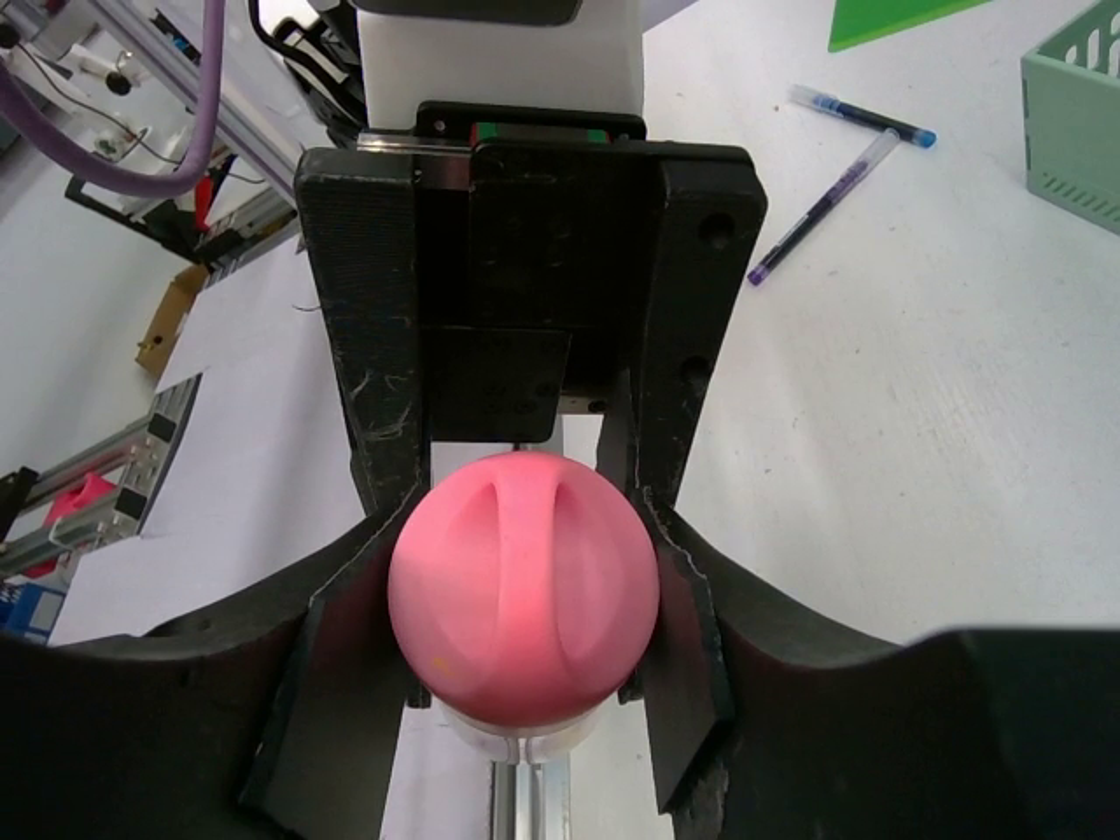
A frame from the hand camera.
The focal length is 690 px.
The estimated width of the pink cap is 4.3 cm.
